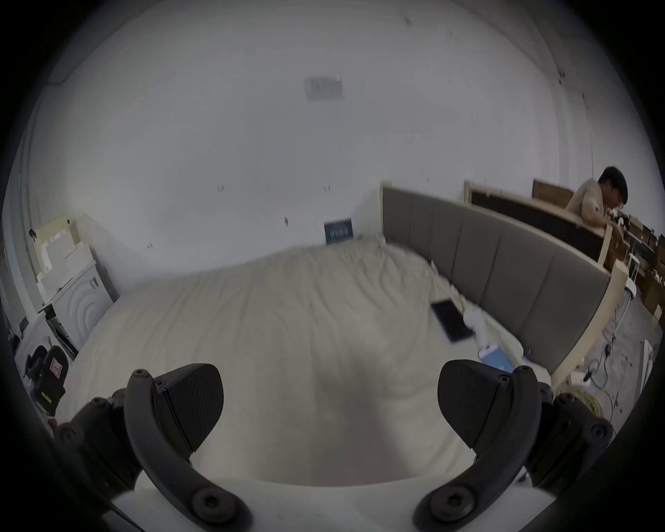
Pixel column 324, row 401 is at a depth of 373 millimeters.
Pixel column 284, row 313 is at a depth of 624 millimeters.
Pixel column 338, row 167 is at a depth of 1071 millimeters.
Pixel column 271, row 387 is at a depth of 408 millimeters.
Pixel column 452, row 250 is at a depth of 617 millimeters.
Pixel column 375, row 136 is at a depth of 1019 millimeters.
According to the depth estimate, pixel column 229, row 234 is 1094 millimeters from the camera.
